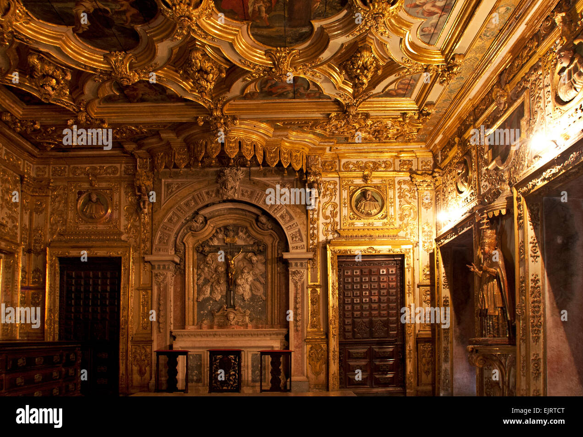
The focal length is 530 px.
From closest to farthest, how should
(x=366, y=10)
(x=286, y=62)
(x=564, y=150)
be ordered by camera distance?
(x=564, y=150) → (x=366, y=10) → (x=286, y=62)

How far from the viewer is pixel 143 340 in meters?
10.8

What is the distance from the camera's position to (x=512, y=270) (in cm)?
730

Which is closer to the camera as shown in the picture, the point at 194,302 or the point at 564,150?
the point at 564,150

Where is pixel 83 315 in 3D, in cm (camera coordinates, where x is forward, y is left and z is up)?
(1102, 434, -203)

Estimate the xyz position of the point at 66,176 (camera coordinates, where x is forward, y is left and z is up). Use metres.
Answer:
(11.46, 4.87, 0.91)

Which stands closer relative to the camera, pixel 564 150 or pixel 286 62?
pixel 564 150

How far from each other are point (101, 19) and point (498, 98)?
5.47 meters

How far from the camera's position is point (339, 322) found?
11080 mm

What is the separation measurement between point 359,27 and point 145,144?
570 centimetres

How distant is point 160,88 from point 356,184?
4.72 meters

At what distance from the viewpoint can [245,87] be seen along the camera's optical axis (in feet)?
28.4

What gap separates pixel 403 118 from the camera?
990 cm

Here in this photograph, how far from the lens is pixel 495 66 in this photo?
7.43 metres

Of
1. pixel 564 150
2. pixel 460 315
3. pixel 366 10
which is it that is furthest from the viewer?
pixel 460 315

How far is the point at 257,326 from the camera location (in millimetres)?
11311

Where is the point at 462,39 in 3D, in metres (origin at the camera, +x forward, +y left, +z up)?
(7.00, -2.27, 2.36)

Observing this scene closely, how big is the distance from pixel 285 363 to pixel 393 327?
2.37 metres

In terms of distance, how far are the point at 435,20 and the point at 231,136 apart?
445cm

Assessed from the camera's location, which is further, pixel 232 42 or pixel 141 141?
pixel 141 141

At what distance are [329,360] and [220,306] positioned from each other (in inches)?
102

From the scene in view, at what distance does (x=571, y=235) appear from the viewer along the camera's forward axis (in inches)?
246

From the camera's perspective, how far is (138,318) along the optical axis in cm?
1102
